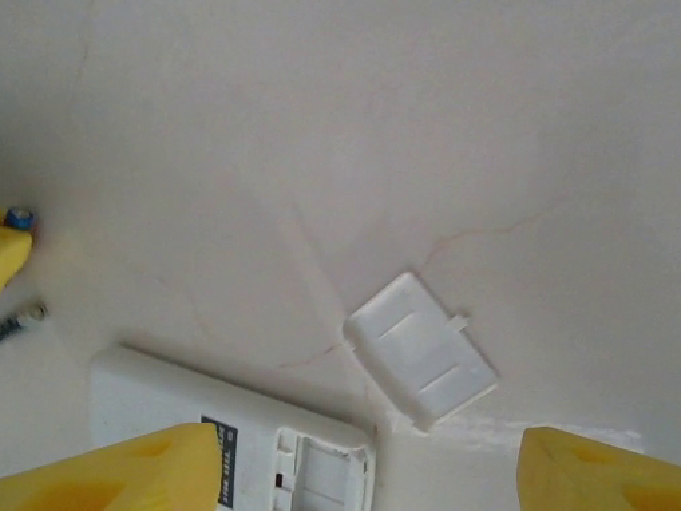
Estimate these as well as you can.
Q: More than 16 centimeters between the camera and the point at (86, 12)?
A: yes
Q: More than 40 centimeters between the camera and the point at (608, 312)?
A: no
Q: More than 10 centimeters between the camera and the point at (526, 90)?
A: yes
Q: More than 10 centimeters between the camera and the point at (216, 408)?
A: yes
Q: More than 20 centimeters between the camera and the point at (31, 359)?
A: yes
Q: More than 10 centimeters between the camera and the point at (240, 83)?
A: yes
